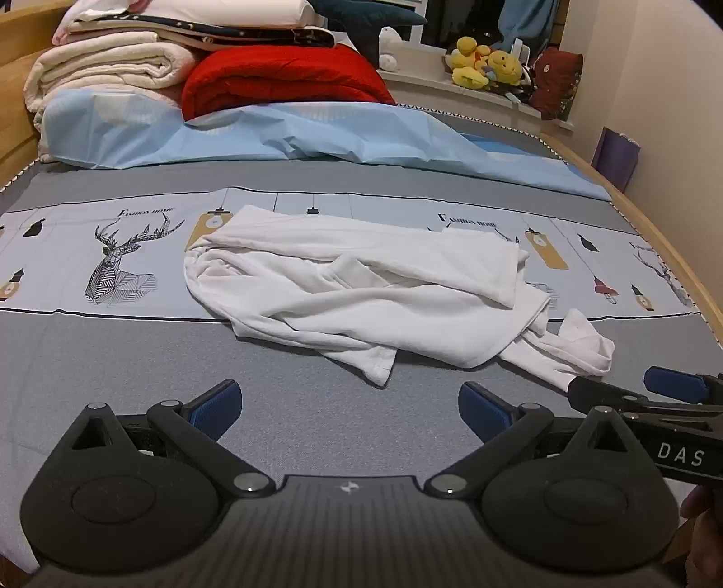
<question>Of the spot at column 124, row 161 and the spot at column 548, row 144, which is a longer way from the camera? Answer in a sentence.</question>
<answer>The spot at column 548, row 144 is further.</answer>
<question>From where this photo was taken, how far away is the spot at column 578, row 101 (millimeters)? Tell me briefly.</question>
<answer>Approximately 1112mm.</answer>
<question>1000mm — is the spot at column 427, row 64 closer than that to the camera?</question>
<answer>no</answer>
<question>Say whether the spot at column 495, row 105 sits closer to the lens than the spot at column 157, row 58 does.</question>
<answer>no</answer>
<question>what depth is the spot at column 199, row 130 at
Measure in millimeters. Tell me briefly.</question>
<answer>Looks like 897mm.</answer>
